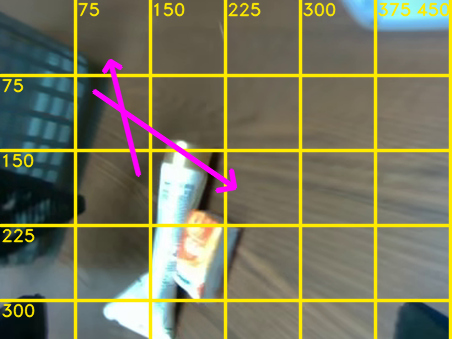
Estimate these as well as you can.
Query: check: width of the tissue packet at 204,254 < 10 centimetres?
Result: Yes.
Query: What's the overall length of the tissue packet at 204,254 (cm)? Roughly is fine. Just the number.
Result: 8
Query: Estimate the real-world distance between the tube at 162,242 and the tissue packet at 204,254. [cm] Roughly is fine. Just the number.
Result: 5
